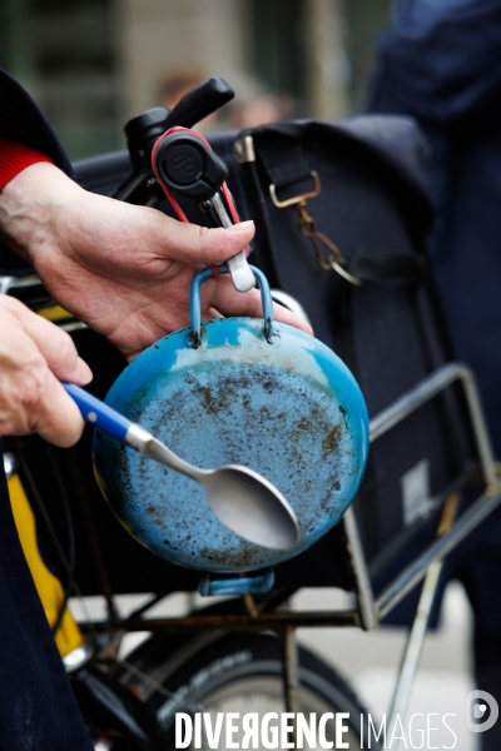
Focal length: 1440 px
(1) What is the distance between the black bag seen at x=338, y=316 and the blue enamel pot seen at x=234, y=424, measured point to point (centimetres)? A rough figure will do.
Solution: 22 centimetres
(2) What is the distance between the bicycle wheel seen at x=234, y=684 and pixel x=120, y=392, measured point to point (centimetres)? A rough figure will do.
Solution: 39 centimetres
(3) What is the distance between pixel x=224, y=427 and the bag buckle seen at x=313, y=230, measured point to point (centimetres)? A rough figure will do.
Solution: 20 centimetres
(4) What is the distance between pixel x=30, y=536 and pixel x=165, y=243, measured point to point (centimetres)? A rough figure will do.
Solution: 24 centimetres
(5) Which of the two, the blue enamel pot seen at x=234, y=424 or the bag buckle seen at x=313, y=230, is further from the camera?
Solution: The bag buckle
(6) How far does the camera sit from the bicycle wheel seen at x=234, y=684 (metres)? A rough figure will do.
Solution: 1.17 metres
